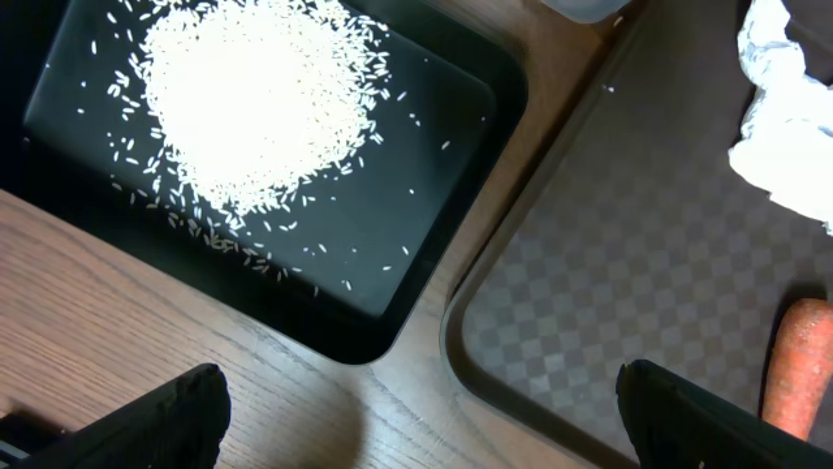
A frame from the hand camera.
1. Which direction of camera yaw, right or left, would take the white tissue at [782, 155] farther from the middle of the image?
Left.
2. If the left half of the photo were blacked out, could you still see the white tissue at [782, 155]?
Yes.
